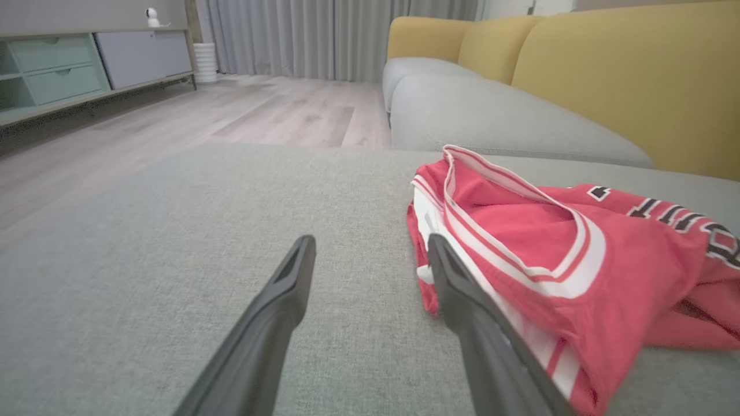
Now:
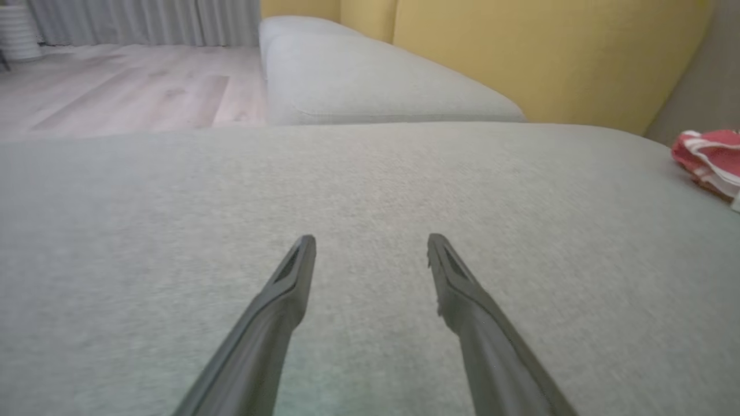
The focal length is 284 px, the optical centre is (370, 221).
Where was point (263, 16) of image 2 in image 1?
[390, 57]
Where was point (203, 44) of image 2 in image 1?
[334, 78]
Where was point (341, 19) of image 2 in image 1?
[459, 61]
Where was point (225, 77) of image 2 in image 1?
[351, 108]
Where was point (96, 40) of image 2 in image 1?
[254, 71]
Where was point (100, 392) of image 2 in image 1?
[392, 269]
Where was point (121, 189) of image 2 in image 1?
[358, 179]
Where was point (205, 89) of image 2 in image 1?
[335, 116]
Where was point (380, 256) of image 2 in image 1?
hidden
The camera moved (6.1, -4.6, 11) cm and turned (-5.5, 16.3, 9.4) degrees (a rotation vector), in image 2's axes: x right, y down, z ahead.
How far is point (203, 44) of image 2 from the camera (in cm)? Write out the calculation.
In image 1: (334, 78)
Lens distortion: small
Corrected for the turn = (334, 78) rotated by (5.5, -16.3, -9.4) degrees = (212, 42)
Parallax in x = 212 − 203 = 9 px, too small to triangulate
Depth ≈ 276.6 cm
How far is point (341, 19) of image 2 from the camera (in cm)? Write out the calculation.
In image 1: (459, 61)
Lens distortion: small
Corrected for the turn = (459, 61) rotated by (5.5, -16.3, -9.4) degrees = (349, 23)
Parallax in x = 349 − 341 = 8 px, too small to triangulate
Depth ≈ 223.7 cm
